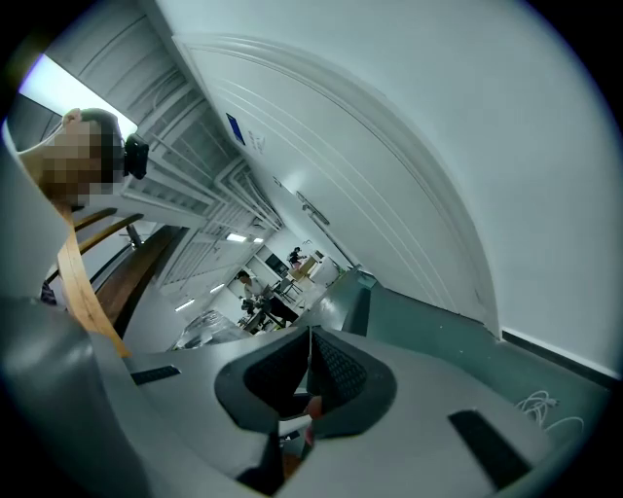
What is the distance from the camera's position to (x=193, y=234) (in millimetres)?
2154

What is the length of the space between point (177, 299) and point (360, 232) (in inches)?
193.57

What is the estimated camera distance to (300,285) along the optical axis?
15.566 feet

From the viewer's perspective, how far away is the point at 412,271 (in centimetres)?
66.7

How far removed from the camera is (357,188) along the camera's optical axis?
1.722ft

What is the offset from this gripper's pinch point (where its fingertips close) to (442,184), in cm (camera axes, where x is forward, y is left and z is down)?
(14.5, -30.0, -20.7)

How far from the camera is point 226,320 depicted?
124.2 centimetres

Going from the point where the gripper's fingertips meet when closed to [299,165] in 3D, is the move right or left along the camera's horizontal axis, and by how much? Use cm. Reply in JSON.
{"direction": "left", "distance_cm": 6.2}

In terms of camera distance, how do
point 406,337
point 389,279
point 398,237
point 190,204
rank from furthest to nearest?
point 190,204 > point 389,279 > point 406,337 > point 398,237

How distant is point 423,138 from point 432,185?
0.12 meters

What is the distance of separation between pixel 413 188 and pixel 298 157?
543 millimetres

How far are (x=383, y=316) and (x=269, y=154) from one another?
1440 mm

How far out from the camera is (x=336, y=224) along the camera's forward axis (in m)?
1.00

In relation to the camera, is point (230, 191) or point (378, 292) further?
point (230, 191)

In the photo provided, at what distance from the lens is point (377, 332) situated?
96.0 centimetres

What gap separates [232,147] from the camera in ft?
5.26

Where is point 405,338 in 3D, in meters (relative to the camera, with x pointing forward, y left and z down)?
(0.728, -0.560, 0.522)

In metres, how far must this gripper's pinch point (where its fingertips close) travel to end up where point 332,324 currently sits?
1.66

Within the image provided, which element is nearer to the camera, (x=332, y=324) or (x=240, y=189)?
(x=332, y=324)

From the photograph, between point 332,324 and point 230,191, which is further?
point 230,191

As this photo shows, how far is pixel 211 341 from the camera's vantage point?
2.911 ft

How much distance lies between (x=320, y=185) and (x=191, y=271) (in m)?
4.04

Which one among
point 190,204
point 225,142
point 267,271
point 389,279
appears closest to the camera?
point 389,279

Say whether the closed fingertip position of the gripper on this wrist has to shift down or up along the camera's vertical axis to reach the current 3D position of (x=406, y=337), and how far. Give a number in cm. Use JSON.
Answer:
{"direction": "down", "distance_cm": 46.4}

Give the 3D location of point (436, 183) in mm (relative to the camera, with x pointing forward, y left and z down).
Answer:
(263, -287, -160)

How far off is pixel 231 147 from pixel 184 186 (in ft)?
2.65

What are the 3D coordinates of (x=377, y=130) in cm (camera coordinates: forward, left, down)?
(27.7, -15.5, -29.2)
